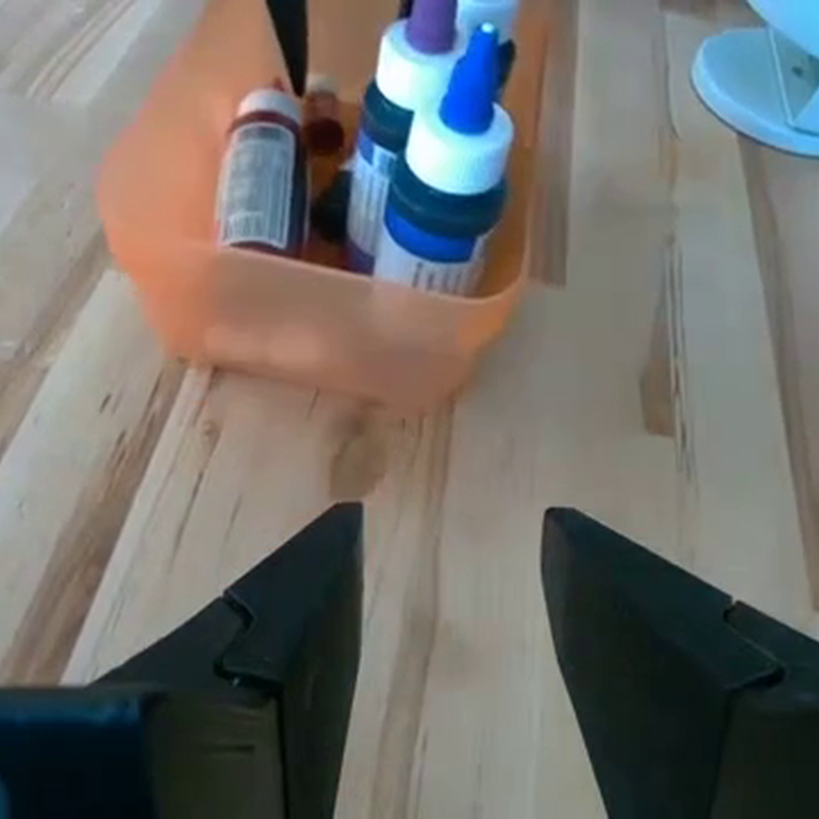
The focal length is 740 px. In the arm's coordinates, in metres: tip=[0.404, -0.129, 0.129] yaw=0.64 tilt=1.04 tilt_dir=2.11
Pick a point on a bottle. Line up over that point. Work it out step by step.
Bottle: pixel (422, 226)
Going straight down, the gripper lands at: (365, 752)
Gap right in the image ≈ 0.002 m
Gap up in the image ≈ 0.123 m
Image right, in the arm's axes = (cos(yaw), sin(yaw)) = (cos(0.64), sin(0.64)) = (0.802, 0.597)
Image up, in the arm's axes = (-sin(yaw), cos(yaw)) = (-0.597, 0.802)
Move = gap right × image right + gap up × image up = 0.002 × (0.802, 0.597) + 0.123 × (-0.597, 0.802) = (-0.072, 0.100) m
Target = tip + move = (0.404, -0.129) + (-0.072, 0.100) = (0.332, -0.029) m
Distance to move = √((-0.072)² + 0.100²) = 0.123 m
Lined up before the move (within 0.02 m)? 0.123 ≥ 0.02, so no
